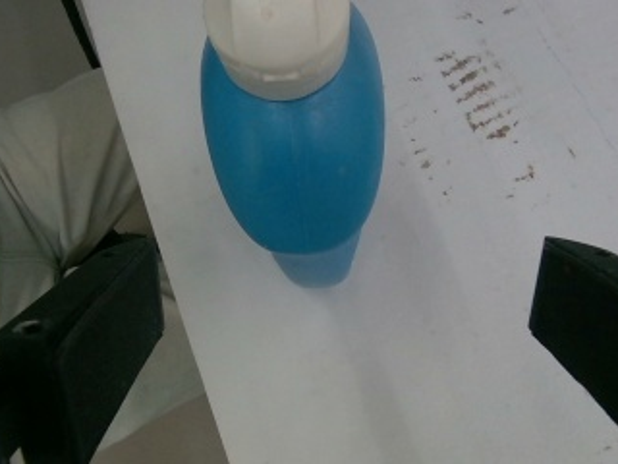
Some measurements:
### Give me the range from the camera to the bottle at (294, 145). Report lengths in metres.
0.107 metres

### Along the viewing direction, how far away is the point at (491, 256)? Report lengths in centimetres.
26.3 centimetres

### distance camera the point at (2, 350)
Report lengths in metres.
0.060 metres

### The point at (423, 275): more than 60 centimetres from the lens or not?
nope

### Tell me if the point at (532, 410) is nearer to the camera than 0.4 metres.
yep

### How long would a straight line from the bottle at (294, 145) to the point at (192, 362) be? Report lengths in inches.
13.7 inches

